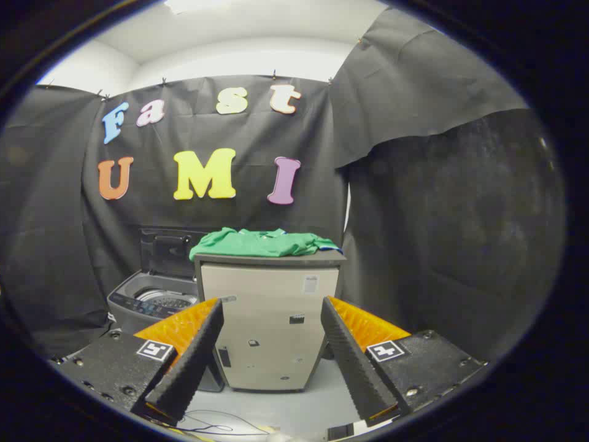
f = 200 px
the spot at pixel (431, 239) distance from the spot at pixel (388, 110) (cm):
51.5
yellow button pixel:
Yellow button not visible.
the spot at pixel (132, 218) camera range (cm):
92.2
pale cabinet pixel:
(270, 331)
